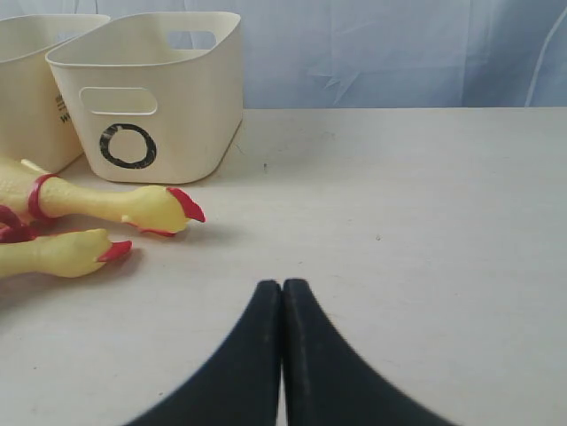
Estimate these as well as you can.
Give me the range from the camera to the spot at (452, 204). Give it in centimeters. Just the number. 45.5
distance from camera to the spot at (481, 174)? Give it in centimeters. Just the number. 50.2
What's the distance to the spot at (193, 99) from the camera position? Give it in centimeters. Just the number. 45.0
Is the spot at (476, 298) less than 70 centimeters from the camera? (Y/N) Y
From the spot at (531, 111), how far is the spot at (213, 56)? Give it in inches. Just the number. 18.5
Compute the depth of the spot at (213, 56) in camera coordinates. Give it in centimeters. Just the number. 45.6
